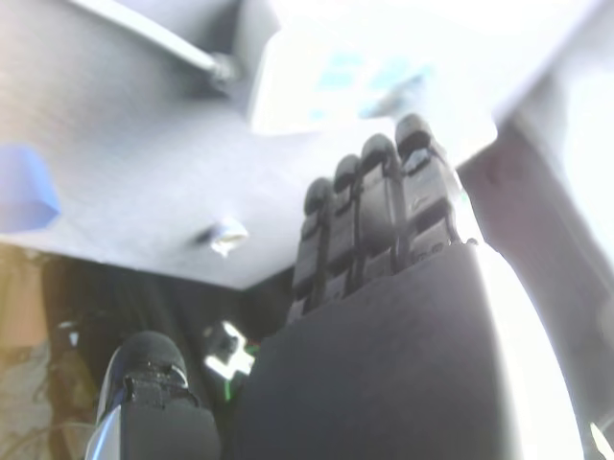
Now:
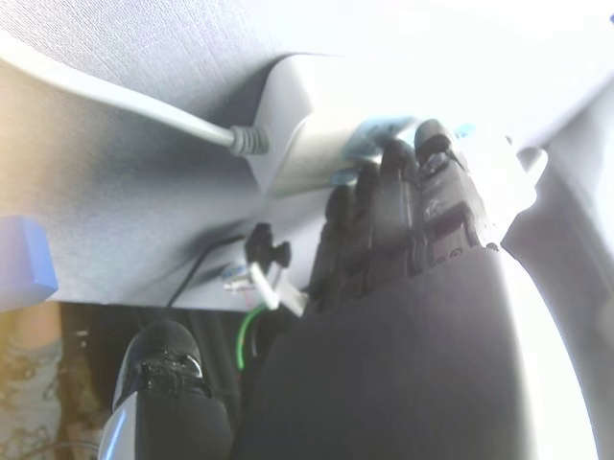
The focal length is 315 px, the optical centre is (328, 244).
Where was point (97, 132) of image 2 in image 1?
[93, 55]
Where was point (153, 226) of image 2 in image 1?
[144, 170]
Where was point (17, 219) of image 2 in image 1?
[20, 146]
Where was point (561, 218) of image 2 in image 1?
[535, 183]
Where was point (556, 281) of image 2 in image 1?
[533, 244]
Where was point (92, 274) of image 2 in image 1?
[87, 223]
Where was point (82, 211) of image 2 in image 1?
[78, 144]
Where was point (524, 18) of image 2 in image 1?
out of view
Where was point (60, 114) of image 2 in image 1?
[62, 32]
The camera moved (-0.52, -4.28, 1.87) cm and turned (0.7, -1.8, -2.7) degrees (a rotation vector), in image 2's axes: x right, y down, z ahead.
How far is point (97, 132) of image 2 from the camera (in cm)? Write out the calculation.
Same point in image 1: (93, 55)
Lens distortion: small
With the camera's turn undone = (93, 55) rotated by (-0.7, 1.8, 2.7) degrees = (118, 54)
Disparity in y = 54 − 132 = -78 px
Pixels from centre = 54 − 244 = -190 px
Depth = (focal length × move down − pixels from centre × move ahead) ÷ disparity = (315 × (-4.28) − (-190) × 1.87) ÷ (-78) = (-1348.2 − (-355.3)) ÷ (-78) = -992.9 ÷ (-78) = 12.7 cm
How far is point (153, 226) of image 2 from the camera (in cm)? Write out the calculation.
Same point in image 1: (144, 170)
Lens distortion: small
With the camera's turn undone = (144, 170) rotated by (-0.7, 1.8, 2.7) degrees = (161, 167)
Disparity in y = 167 − 226 = -59 px
Pixels from centre = 167 − 244 = -77 px
Depth = (focal length × move down − pixels from centre × move ahead) ÷ disparity = (315 × (-4.28) − (-77) × 1.87) ÷ (-59) = (-1348.2 − (-143.99)) ÷ (-59) = -1204.21 ÷ (-59) = 20.4 cm
